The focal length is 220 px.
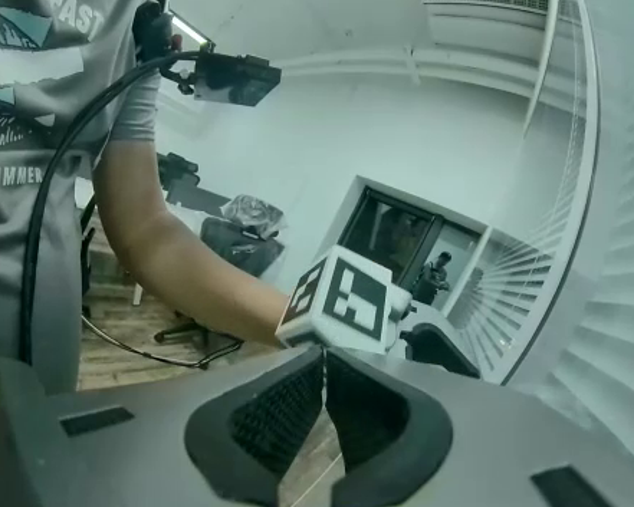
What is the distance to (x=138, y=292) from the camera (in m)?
1.593

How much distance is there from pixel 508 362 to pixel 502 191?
5.965ft

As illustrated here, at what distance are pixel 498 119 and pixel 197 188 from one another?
3.015 meters

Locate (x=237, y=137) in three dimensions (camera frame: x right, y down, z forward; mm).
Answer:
(-1420, -2055, 3452)

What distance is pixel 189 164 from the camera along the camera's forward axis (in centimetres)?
310.2

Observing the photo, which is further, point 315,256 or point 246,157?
point 246,157

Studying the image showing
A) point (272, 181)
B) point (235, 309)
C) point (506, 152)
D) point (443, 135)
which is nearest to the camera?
point (235, 309)

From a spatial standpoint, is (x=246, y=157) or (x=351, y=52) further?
(x=246, y=157)

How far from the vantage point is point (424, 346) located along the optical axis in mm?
208

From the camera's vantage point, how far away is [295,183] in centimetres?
255.5

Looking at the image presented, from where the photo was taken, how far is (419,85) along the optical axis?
5.847ft

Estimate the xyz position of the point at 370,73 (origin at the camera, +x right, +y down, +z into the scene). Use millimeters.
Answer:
(642, -2214, 2147)

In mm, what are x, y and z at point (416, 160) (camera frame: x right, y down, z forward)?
(908, -856, 1778)

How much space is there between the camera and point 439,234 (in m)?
1.841

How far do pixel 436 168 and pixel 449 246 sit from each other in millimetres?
709

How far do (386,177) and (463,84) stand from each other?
4.173 ft

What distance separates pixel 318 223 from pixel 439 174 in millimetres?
1276

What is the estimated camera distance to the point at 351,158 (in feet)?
7.109

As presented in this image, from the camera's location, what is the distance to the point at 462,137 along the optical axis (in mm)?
1535

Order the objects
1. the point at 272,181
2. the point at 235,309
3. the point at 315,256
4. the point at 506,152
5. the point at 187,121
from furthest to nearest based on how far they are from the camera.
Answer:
the point at 187,121
the point at 272,181
the point at 315,256
the point at 506,152
the point at 235,309

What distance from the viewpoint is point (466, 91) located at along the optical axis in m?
1.496

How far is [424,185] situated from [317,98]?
1.995m

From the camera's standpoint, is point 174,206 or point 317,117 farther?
point 317,117
